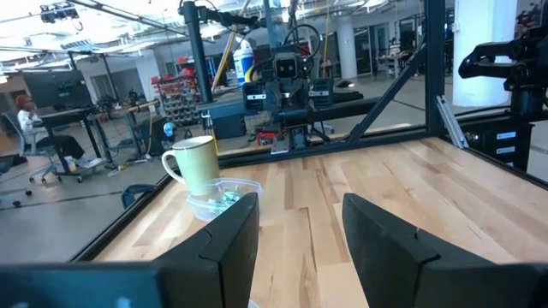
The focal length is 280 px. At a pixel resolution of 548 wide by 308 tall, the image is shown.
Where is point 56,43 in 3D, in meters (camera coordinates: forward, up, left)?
(4.105, 1.701, 3.290)

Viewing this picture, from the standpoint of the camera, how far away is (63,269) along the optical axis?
0.035 m

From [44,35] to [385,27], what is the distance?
5039 mm

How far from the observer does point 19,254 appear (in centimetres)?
206.6

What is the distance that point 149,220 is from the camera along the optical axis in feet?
1.849

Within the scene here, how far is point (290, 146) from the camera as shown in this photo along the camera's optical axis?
0.820m

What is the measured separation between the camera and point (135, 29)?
4228mm

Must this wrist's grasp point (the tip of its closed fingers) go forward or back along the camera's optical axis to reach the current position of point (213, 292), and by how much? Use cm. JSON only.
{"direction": "back", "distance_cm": 5.6}

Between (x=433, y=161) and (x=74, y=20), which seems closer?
(x=433, y=161)

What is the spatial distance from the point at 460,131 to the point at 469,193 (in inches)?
11.16

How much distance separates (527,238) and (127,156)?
14.647 ft

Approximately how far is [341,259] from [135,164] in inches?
146.63

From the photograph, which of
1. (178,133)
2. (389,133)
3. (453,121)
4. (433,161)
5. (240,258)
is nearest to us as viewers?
(240,258)

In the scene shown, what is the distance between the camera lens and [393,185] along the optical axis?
532 millimetres

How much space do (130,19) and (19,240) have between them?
336.7 centimetres

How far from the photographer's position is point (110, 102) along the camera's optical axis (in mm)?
4422

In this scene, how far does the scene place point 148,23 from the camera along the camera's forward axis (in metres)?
4.236

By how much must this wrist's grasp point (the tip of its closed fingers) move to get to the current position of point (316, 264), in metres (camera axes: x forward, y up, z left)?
(0.261, -0.126, -0.043)

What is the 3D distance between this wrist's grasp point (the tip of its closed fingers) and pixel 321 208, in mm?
402

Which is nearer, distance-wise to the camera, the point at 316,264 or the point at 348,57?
the point at 316,264

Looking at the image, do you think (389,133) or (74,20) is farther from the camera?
(74,20)

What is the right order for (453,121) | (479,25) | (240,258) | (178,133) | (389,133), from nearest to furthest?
(240,258), (453,121), (389,133), (479,25), (178,133)

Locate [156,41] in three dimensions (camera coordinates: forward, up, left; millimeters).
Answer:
(4350, 1822, 1902)

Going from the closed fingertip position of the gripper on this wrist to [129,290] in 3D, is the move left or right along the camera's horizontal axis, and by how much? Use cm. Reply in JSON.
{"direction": "left", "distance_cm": 2.9}

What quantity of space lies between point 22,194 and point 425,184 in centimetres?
428.9

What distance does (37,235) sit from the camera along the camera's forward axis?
2.284m

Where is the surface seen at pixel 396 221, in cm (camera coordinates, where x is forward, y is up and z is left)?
(7.9, -1.9, -3.5)
